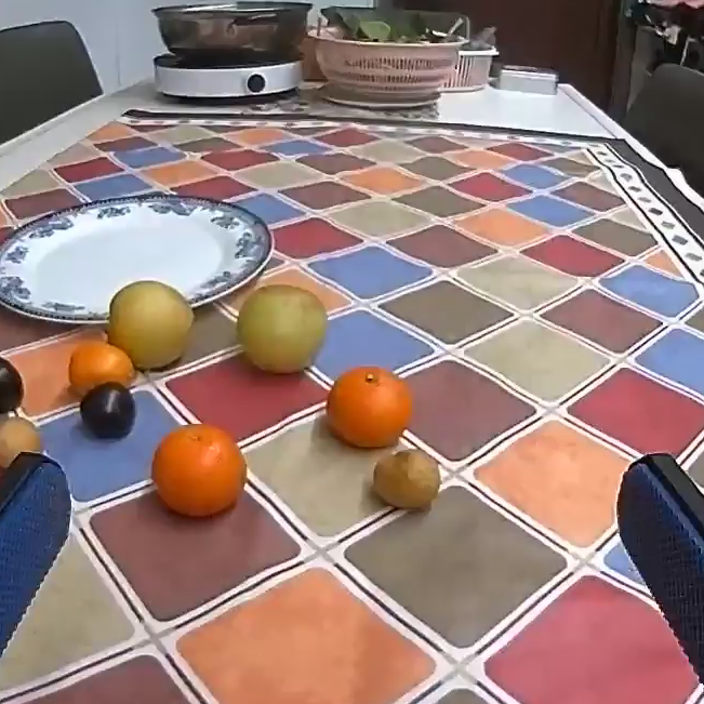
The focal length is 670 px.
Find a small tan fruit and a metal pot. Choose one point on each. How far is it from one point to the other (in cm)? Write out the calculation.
Small tan fruit: at (409, 479), depth ≈ 26.4 cm
Metal pot: at (193, 30), depth ≈ 97.5 cm
Gap in the image plane ≈ 51.9 cm
Depth gap = 97.5 − 26.4 = 71.1 cm
Distance = √(gap in the image plane² + depth gap²) = √(51.9² + 71.1²) = 88.0 cm
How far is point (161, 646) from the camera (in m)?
0.203
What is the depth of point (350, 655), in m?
0.205
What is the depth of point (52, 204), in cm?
60.4
